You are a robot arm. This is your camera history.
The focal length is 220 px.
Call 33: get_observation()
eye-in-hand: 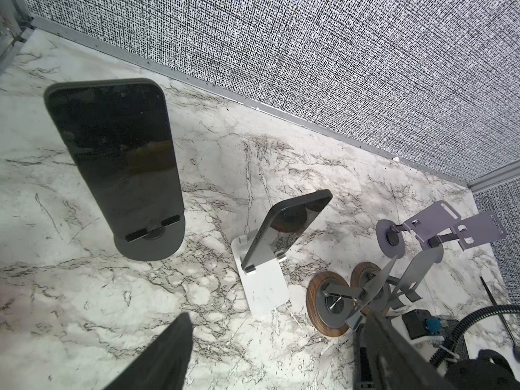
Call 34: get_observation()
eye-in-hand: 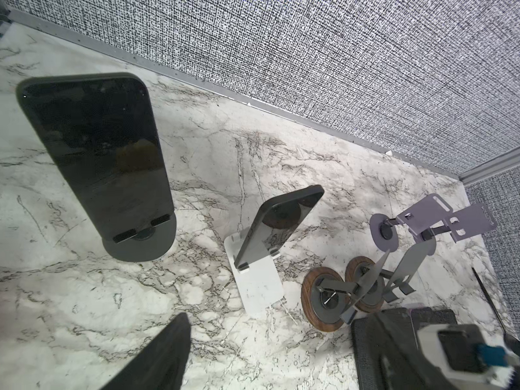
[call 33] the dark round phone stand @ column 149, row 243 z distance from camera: 11.3 inches.
